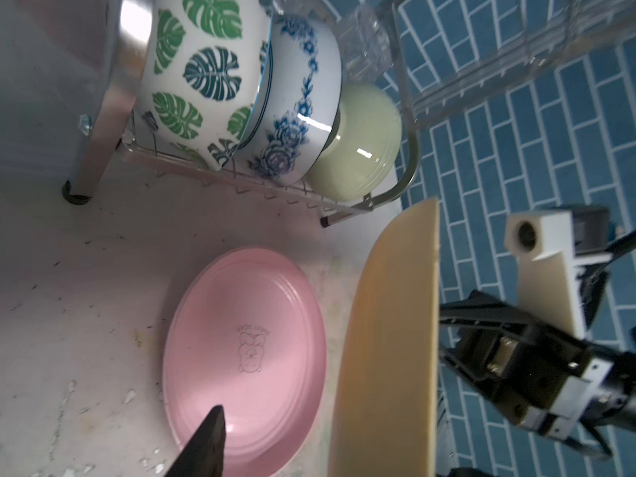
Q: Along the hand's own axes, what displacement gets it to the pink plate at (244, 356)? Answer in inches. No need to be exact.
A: Using the gripper's own axes, the move from the fingertips to the pink plate at (244, 356) is 2 inches left, 5 inches down and 6 inches forward.
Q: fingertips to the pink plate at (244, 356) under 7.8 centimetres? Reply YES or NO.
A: NO.
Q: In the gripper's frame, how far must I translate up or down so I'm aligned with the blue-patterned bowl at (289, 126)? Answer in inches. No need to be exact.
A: The TCP, moving up or down in the gripper frame to center on the blue-patterned bowl at (289, 126), needs to go 3 inches up.
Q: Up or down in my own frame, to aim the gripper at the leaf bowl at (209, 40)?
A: In the gripper frame, pointing straight at the leaf bowl at (209, 40) requires the gripper to move up.
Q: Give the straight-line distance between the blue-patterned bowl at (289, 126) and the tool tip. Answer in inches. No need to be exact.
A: The fingertips are 6 inches from the blue-patterned bowl at (289, 126).
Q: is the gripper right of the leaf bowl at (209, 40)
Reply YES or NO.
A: YES.
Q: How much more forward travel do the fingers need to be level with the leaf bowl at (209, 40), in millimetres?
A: 93 millimetres more.
